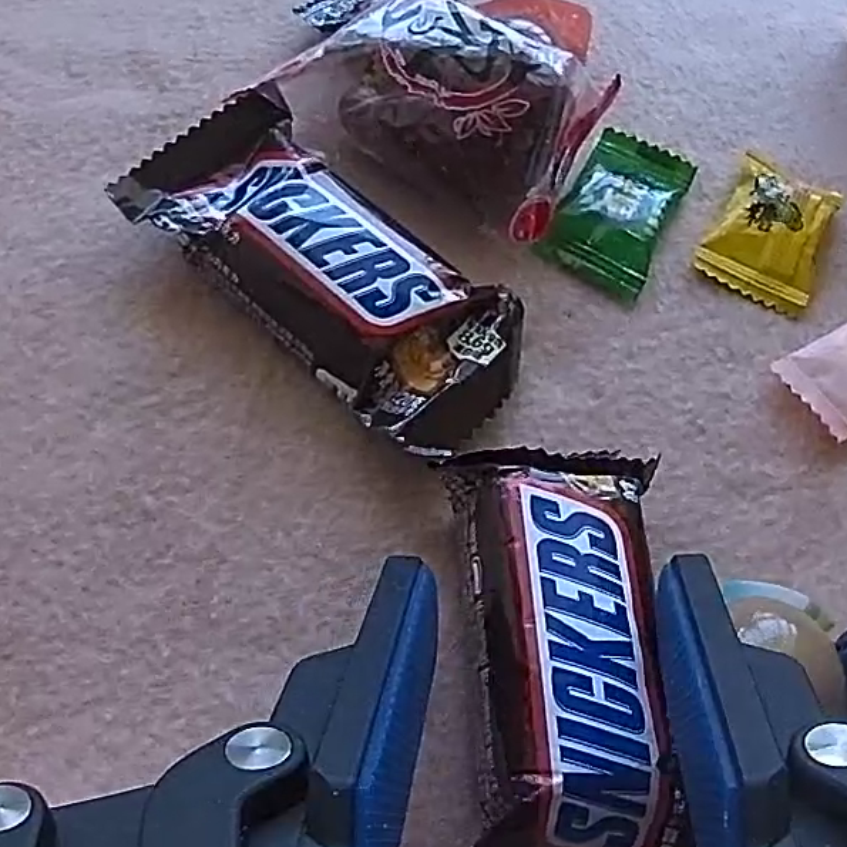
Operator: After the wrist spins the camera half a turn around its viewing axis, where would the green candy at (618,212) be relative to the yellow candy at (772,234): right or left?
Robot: right
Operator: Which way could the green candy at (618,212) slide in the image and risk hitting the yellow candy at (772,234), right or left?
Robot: right
